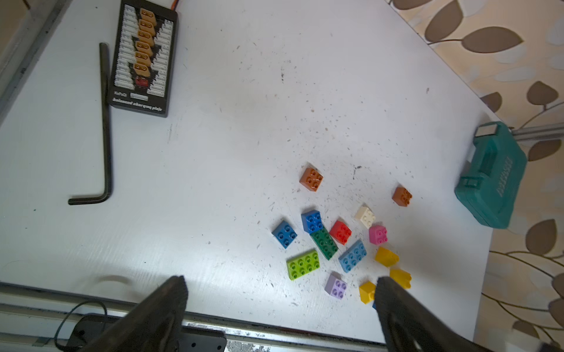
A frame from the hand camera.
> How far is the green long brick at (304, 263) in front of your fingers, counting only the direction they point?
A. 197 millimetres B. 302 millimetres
A
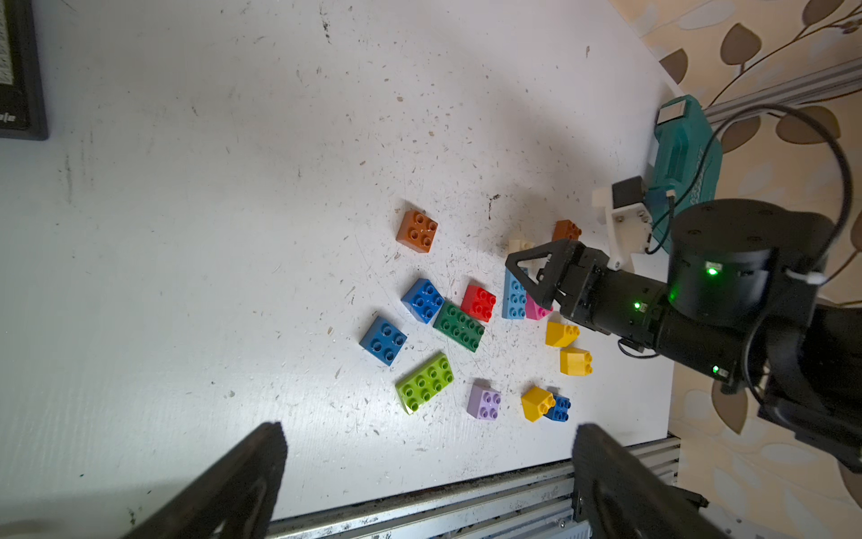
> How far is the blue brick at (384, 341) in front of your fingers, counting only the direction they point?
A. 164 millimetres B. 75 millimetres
A
